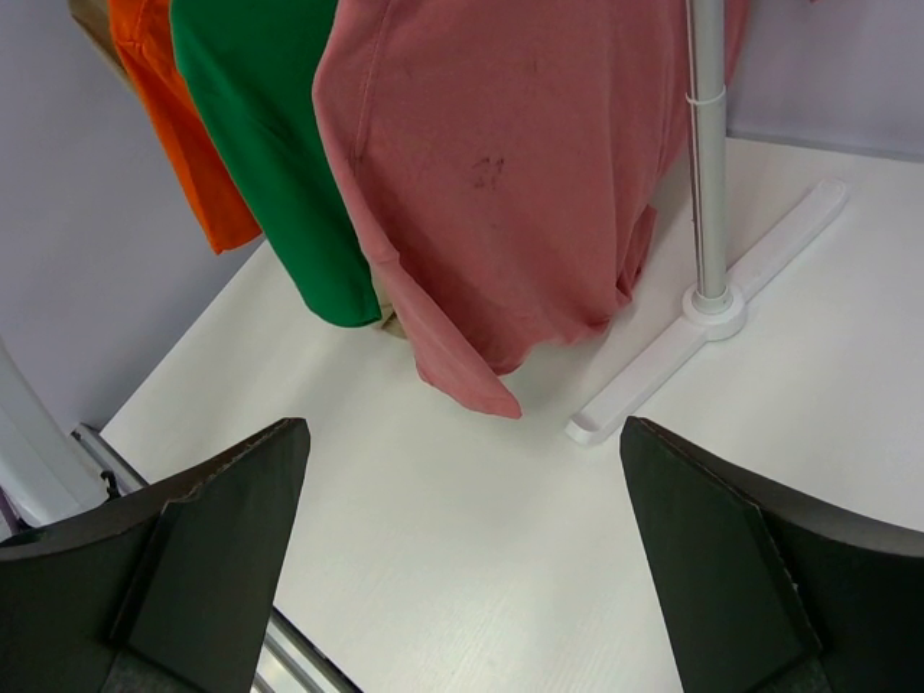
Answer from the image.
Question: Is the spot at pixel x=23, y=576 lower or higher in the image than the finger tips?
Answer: In the image, the spot at pixel x=23, y=576 appears lower than the finger tips.

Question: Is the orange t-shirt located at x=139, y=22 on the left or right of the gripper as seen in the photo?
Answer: The lateral correction needed for the orange t-shirt located at x=139, y=22 is to the left.

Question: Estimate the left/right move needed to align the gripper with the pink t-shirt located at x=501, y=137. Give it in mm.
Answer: Measured left/right from the fingertips, the pink t-shirt located at x=501, y=137 sits 24 millimetres to the right.

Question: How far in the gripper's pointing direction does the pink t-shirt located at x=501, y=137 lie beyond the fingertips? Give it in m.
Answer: Measured along the approach axis, the fingertips are short of the pink t-shirt located at x=501, y=137 by 0.242 metres.

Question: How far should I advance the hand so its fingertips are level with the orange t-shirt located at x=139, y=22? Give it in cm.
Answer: The fingertips would draw level with the orange t-shirt located at x=139, y=22 after a forward move of 34.4 centimetres.

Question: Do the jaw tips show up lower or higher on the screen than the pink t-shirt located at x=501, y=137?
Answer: The jaw tips are lower in the image.

